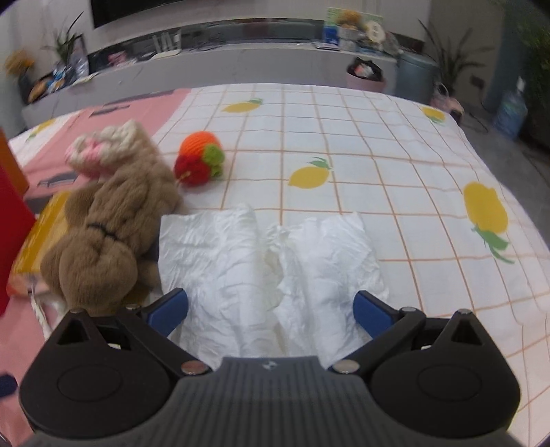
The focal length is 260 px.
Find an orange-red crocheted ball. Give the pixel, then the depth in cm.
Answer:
(199, 159), 19.8 cm

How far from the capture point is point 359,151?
9.95 inches

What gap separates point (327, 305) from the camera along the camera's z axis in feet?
0.384

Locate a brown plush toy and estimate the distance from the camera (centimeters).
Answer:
(110, 237), 12.2 centimeters

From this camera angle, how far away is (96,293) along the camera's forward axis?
10.5cm

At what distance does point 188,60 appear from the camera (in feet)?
4.038

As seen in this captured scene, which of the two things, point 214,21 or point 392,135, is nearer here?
point 392,135

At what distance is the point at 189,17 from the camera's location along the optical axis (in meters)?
1.179

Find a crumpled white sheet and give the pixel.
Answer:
[264,265]

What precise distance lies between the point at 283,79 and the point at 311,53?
23.9 centimetres

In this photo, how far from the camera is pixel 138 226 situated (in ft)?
0.434

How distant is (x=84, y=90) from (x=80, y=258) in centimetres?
200.8

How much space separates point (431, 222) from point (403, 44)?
5.996 feet

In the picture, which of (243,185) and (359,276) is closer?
(359,276)

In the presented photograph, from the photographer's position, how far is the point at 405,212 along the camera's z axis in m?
0.196

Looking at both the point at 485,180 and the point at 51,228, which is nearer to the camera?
the point at 51,228

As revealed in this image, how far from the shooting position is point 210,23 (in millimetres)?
1240

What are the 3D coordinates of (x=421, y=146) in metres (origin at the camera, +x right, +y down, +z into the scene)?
(0.184, -0.104, 0.267)

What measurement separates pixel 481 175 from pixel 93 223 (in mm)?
384

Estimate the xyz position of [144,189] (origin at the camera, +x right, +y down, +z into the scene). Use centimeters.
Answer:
(-7.7, -2.5, 14.2)
